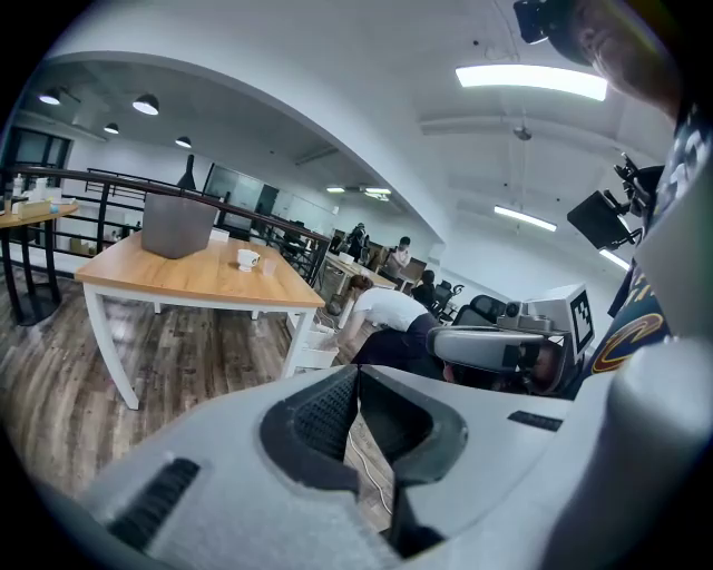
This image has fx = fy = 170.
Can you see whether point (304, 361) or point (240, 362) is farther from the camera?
Point (304, 361)
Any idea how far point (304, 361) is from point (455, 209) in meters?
4.94m
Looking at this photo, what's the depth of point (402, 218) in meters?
5.20m
